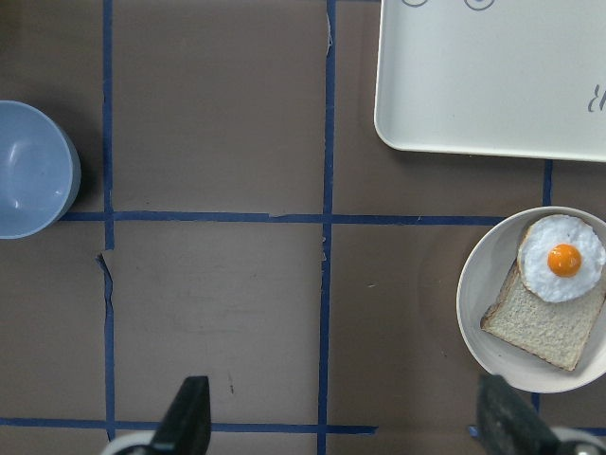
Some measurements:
### How far is the bread at (552, 331) displaced sideways from the gripper fingers? Give it in cm.
24.9 centimetres right.

### sideways offset the plate at (528, 373) vs gripper
Give it in cm.
22.8 centimetres right.

### How far ahead of the fingertips is the bread at (552, 331), measured along the gripper's pointing direction? Give it in cm.
30.3 centimetres.

